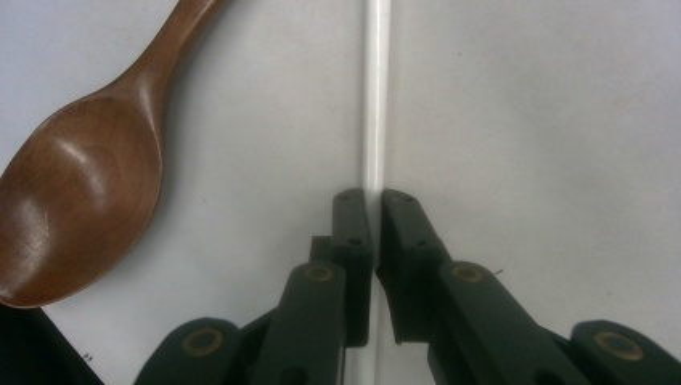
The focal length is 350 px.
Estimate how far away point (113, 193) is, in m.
0.094
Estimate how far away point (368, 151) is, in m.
0.106
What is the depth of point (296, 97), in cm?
10.5
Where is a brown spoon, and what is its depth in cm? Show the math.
Location: (81, 177)
Endpoints: (39, 127), (161, 168)
Size in pixels = √((161 - 39)² + (168 - 127)²) = 129 px
Actual size ≈ 3.4 cm
Distance = focal length · actual size / size in pixels = 350 · 3.4 / 129 = 9.2 cm
